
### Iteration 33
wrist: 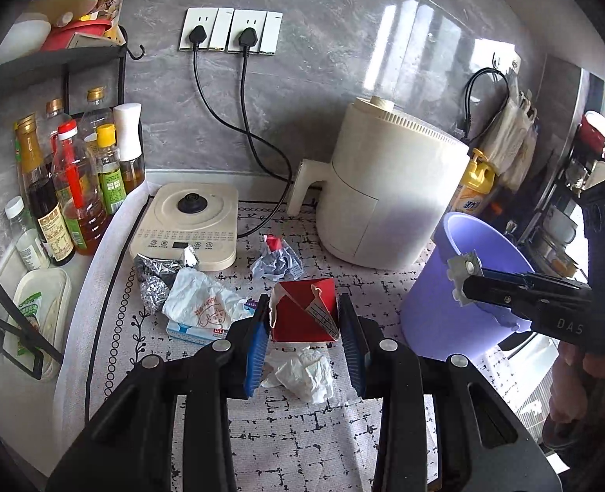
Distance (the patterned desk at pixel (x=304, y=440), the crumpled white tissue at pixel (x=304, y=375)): 76 mm
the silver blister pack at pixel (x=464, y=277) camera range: 155 mm

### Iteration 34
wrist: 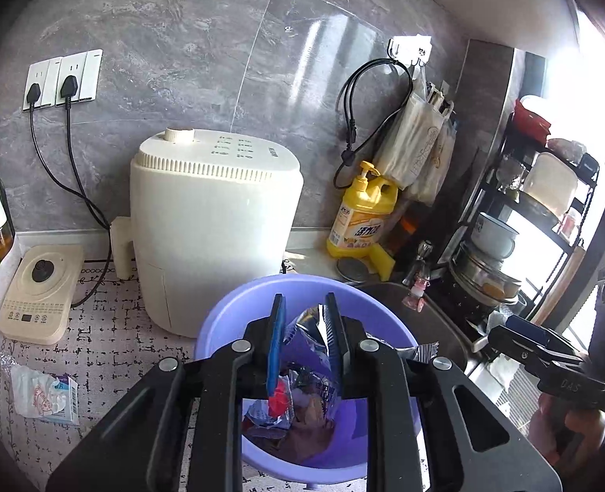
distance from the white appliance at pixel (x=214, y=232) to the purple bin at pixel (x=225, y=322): 88 mm

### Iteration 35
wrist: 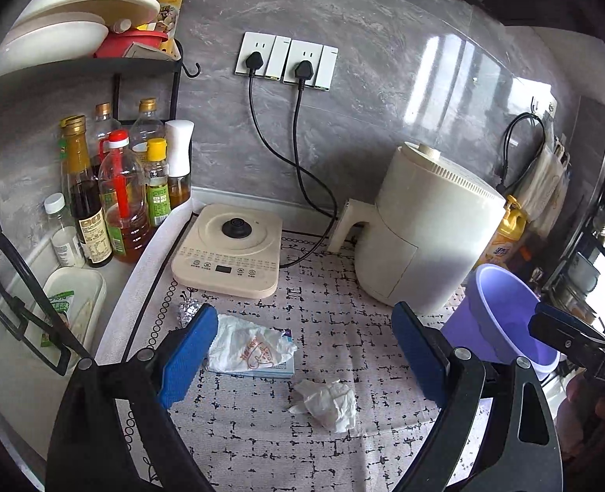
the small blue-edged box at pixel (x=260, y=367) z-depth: 246 mm
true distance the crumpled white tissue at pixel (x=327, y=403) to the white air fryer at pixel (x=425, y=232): 257 mm
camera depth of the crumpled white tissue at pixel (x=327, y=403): 232 mm
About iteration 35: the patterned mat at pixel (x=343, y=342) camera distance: 329 mm
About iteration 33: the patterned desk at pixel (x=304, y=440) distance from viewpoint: 191 mm
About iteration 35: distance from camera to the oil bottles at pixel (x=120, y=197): 270 mm
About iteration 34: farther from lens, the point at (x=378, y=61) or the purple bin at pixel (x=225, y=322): the point at (x=378, y=61)
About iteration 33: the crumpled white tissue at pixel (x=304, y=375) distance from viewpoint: 231 mm
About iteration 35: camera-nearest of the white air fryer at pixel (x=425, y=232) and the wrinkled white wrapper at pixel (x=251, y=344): the wrinkled white wrapper
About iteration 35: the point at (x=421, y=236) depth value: 316 mm
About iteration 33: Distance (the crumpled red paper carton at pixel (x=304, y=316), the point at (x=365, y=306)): 264 mm
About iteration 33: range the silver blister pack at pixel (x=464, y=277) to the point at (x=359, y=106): 271 mm
